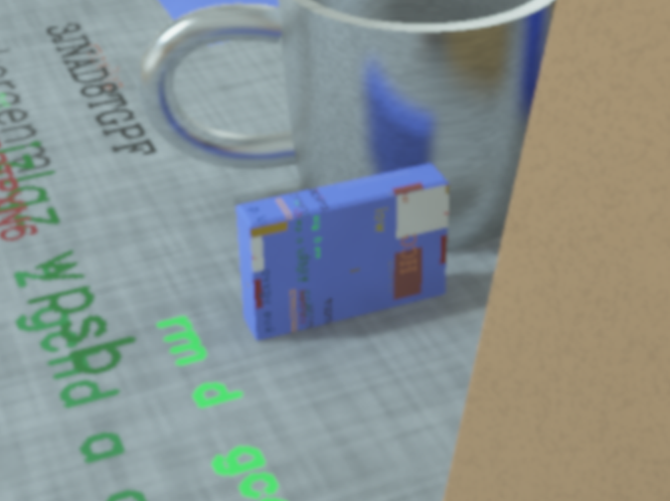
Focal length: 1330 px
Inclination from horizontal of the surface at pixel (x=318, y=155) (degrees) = 85
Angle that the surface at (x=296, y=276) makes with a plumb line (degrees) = 0
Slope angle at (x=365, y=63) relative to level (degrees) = 89
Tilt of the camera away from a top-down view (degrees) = 55
